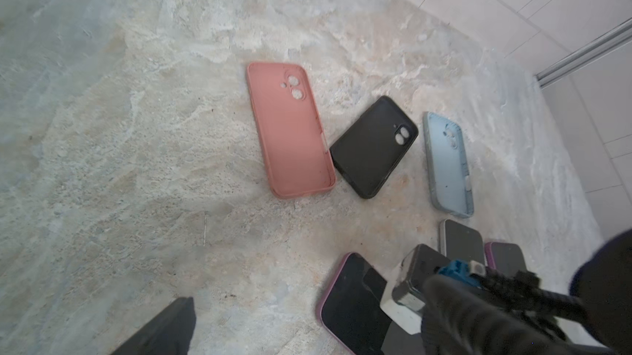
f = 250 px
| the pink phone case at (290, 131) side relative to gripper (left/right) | left |
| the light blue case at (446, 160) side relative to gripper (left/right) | right |
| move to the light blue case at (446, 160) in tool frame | 213 mm right, 67 mm down and 273 mm forward |
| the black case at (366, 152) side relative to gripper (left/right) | right |
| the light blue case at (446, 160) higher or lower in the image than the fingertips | higher |
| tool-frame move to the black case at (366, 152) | 76 mm right, 33 mm down and 221 mm forward |
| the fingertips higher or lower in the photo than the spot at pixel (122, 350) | higher |
